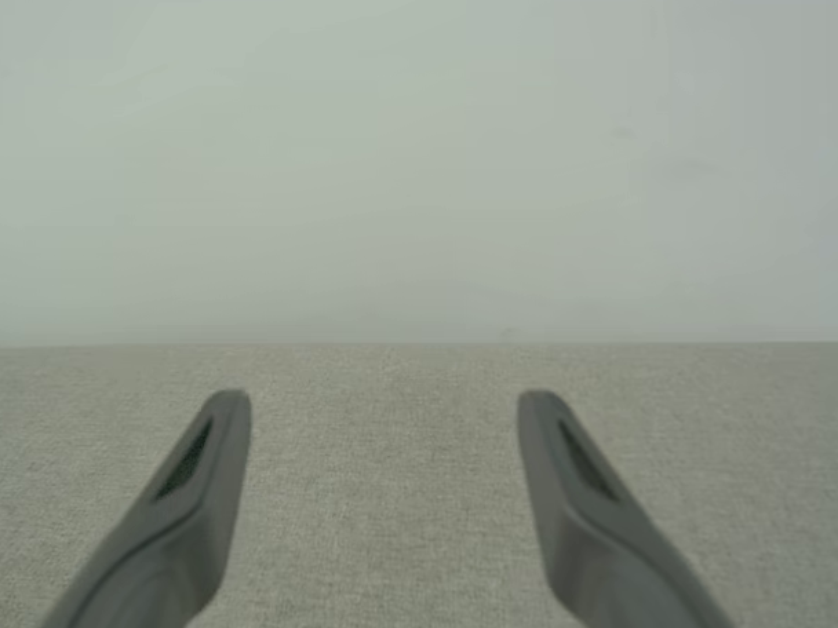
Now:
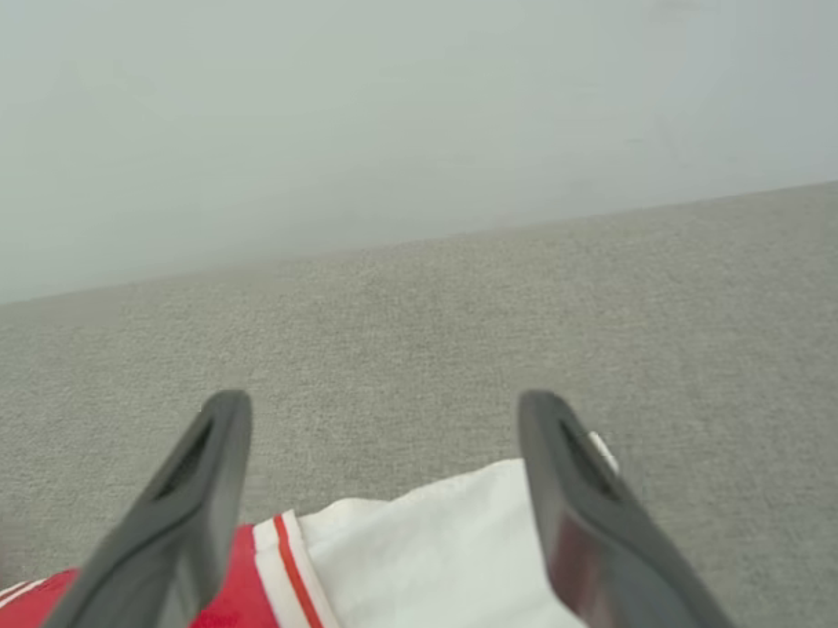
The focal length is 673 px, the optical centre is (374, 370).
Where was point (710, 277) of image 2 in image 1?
[710, 420]
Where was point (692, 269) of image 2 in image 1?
[694, 409]
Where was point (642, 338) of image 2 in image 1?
[647, 469]
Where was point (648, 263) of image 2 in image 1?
[654, 398]
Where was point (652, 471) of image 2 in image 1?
hidden
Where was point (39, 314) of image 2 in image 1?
[72, 364]
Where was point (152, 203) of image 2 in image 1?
[186, 269]
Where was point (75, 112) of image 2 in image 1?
[130, 178]
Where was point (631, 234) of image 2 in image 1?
[639, 368]
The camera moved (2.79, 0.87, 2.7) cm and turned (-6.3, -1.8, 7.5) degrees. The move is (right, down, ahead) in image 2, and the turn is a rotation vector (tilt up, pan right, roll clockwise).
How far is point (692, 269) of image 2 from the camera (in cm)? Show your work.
Same point in image 1: (694, 409)
Lens distortion: small
Without the rotation = (694, 409) rotated by (6.3, 1.8, -7.5) degrees = (719, 291)
Parallax in x = 719 - 692 = 27 px
Pixels from centre = 719 - 374 = 345 px
Depth = (focal length * move right - pixels from centre * move ahead) / parallax = (673 * 2.79 - 345 * 2.7) / 27 = (1877.67 - 931.5) / 27 = 946.17 / 27 = 35.0 cm
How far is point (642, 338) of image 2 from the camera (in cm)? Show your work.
Same point in image 1: (647, 469)
Lens distortion: small
Without the rotation = (647, 469) rotated by (6.3, 1.8, -7.5) degrees = (676, 357)
Parallax in x = 676 - 642 = 34 px
Pixels from centre = 676 - 374 = 302 px
Depth = (focal length * move right - pixels from centre * move ahead) / parallax = (673 * 2.79 - 302 * 2.7) / 34 = (1877.67 - 815.4) / 34 = 1062.27 / 34 = 31.2 cm
